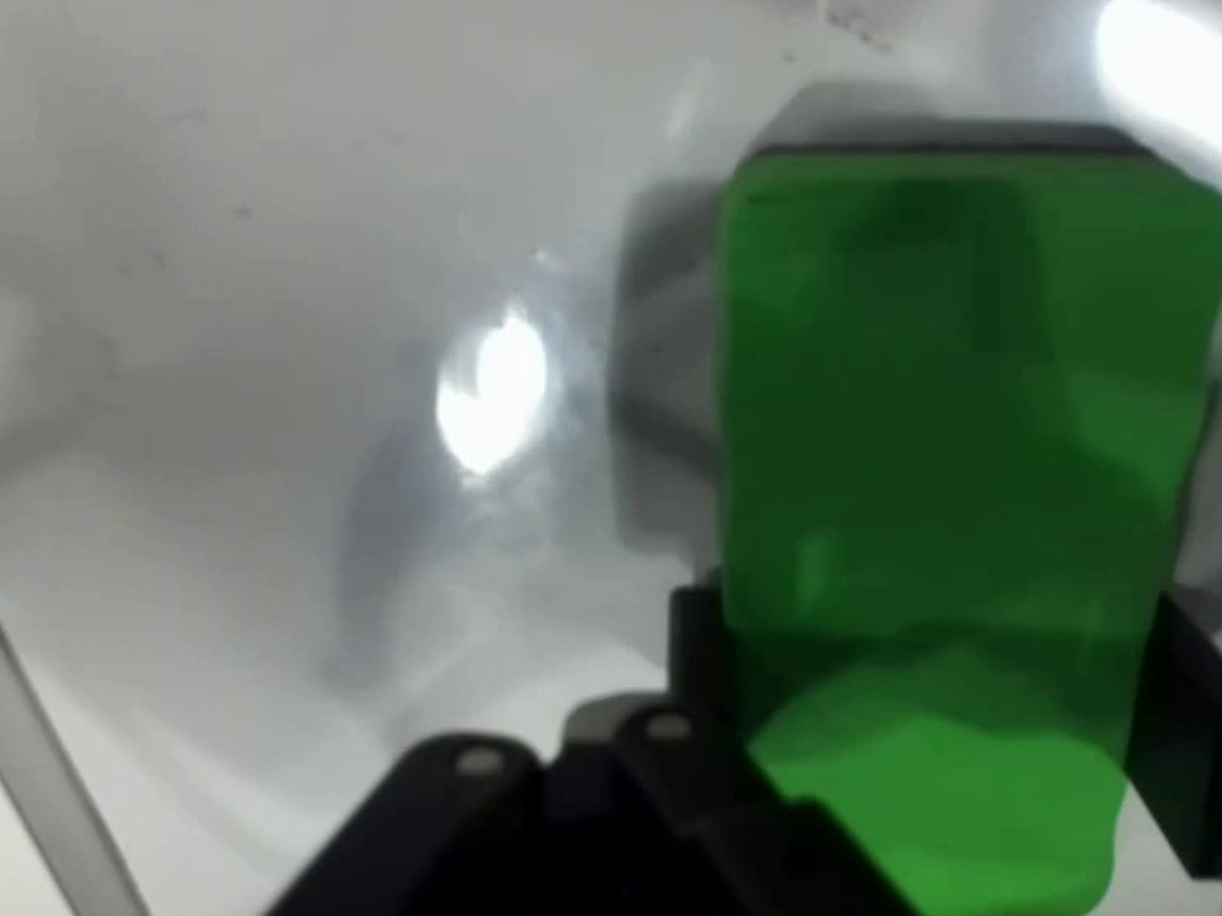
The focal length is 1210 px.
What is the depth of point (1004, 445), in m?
0.14
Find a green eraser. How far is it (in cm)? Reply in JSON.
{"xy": [973, 425], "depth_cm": 13.7}
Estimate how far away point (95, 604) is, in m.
0.19
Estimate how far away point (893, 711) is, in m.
0.15
